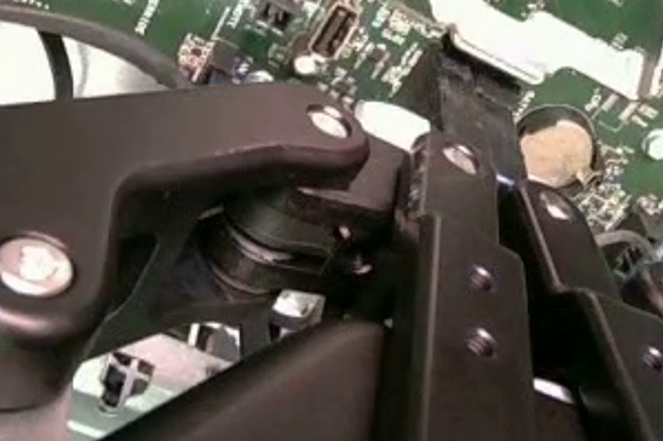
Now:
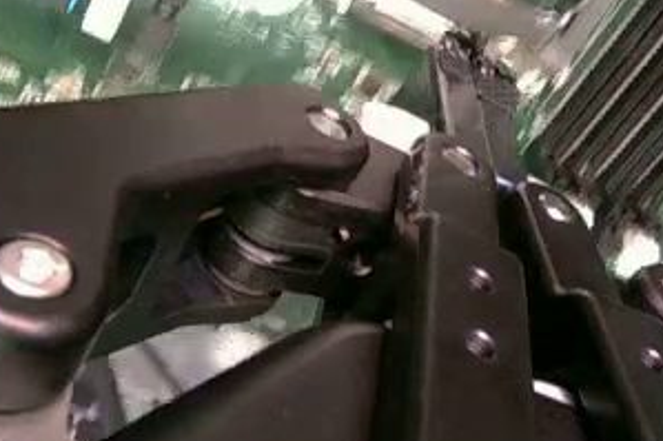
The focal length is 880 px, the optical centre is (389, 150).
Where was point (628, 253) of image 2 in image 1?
out of view
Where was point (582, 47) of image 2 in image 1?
out of view
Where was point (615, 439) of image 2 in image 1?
on the gripper
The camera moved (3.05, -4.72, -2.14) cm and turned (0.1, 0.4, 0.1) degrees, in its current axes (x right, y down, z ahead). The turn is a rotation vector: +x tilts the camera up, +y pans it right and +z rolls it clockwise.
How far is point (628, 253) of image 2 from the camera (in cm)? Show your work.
Match in image 1: out of view, so can't triangulate
Estimated depth: about 21.4 cm
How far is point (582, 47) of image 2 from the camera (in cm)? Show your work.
Match in image 1: out of view, so can't triangulate
Estimated depth: about 19.9 cm
